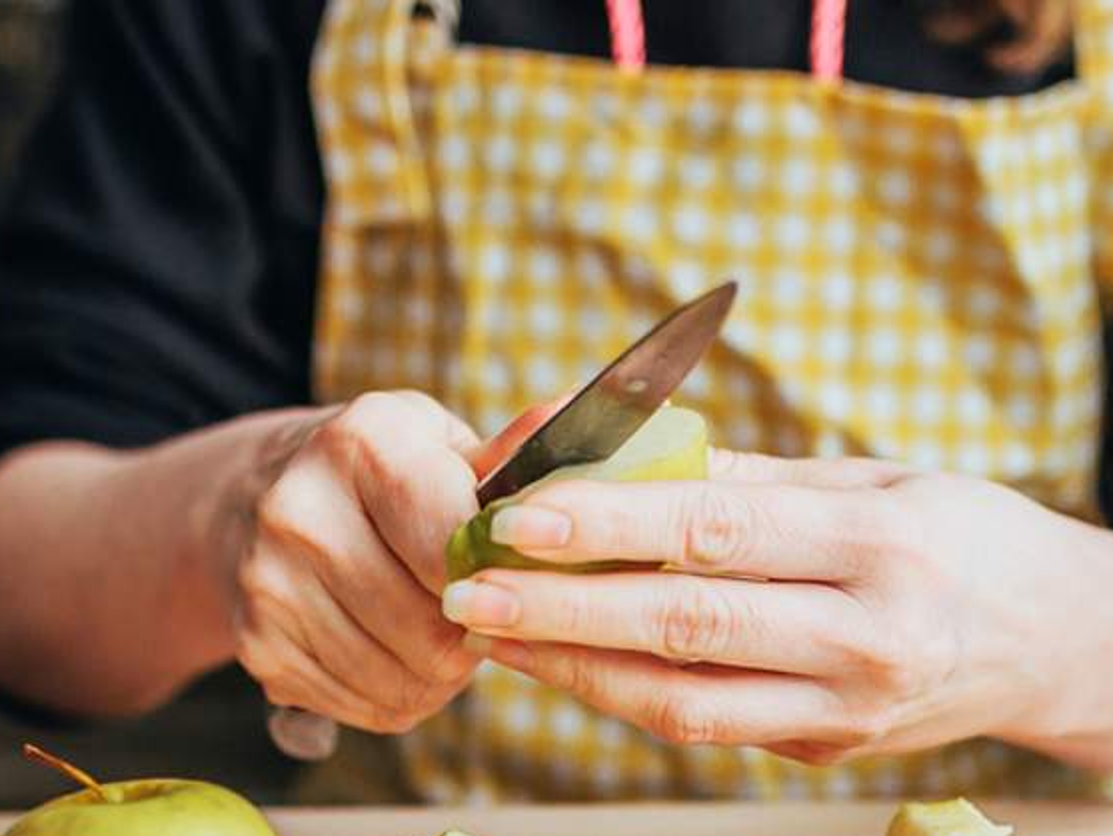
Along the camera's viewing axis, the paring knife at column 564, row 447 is 68 centimeters out.
